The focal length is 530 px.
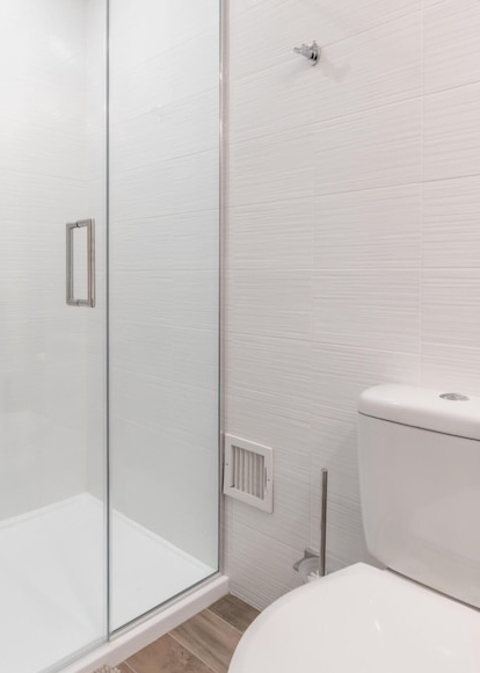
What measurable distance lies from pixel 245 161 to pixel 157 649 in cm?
140

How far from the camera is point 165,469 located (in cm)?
179

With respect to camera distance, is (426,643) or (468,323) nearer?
(426,643)

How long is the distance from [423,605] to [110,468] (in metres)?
0.99

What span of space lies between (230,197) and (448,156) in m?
0.69

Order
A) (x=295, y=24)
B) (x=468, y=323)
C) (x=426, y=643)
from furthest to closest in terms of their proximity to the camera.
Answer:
(x=295, y=24) → (x=468, y=323) → (x=426, y=643)

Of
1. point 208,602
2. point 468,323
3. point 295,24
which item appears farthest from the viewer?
point 208,602

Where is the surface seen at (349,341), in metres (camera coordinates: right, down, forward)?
(0.28, 0.01, 1.38)

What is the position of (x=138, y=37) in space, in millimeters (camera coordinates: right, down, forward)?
(-317, -934, 1550)

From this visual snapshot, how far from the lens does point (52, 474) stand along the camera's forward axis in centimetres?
202

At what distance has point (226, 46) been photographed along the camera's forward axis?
62.7 inches

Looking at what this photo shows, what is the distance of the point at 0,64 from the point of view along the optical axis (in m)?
1.70

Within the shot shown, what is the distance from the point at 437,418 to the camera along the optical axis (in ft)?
3.48

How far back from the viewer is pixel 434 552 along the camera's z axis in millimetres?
1098

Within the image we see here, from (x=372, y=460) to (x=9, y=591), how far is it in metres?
1.24

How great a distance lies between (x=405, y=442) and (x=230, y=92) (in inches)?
45.4

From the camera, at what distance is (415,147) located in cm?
120

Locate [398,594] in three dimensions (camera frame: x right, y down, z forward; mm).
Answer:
(281, 457, 1007)

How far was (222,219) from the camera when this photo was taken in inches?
65.7

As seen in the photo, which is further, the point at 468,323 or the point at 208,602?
the point at 208,602

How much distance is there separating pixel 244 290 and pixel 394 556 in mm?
820

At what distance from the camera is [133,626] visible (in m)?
1.51

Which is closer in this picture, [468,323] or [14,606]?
[468,323]
